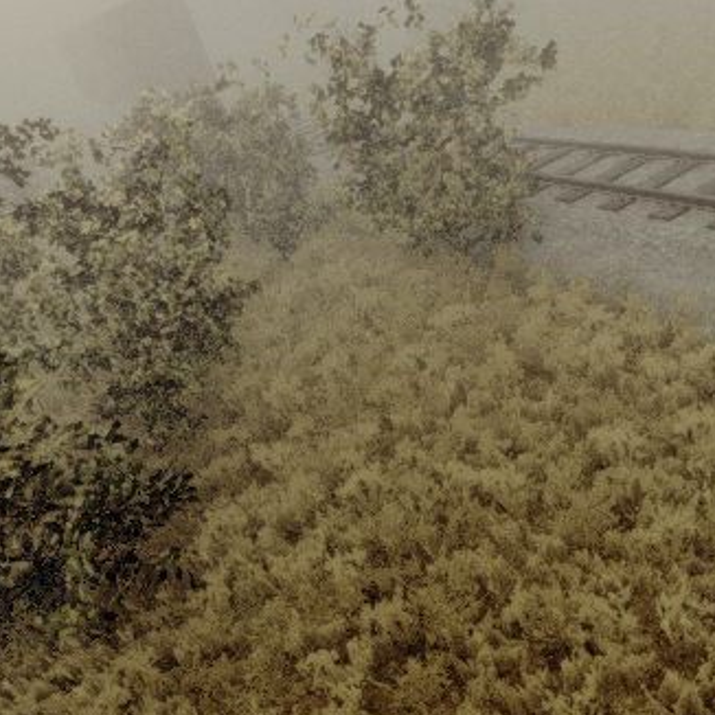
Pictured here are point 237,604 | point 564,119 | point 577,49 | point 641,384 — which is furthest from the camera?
point 577,49

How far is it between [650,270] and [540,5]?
3004 cm

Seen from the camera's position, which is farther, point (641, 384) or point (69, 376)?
point (69, 376)

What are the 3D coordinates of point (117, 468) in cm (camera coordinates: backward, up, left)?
(-688, -108, 223)

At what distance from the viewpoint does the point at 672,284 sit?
29.4 ft

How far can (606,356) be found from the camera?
8135 millimetres

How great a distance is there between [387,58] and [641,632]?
34.4m

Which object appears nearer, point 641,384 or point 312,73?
point 641,384

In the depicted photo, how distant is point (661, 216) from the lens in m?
10.3

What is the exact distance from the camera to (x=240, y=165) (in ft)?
51.7

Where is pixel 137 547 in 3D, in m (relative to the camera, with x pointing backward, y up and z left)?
(-7.53, -2.02, 2.27)

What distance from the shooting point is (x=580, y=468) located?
686cm

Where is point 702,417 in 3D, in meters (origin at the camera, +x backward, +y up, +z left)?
(-6.58, -0.60, -3.43)

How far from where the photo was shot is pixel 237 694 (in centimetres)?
618

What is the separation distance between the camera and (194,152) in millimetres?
15297

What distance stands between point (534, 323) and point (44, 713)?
6.80 metres

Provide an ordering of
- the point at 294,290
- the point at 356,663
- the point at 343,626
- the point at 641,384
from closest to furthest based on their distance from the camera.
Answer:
the point at 356,663, the point at 343,626, the point at 641,384, the point at 294,290

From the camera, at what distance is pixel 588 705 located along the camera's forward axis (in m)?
4.95

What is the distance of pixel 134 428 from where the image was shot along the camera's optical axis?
11426mm

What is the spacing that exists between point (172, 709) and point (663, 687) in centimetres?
419

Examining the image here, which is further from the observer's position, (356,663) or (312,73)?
(312,73)
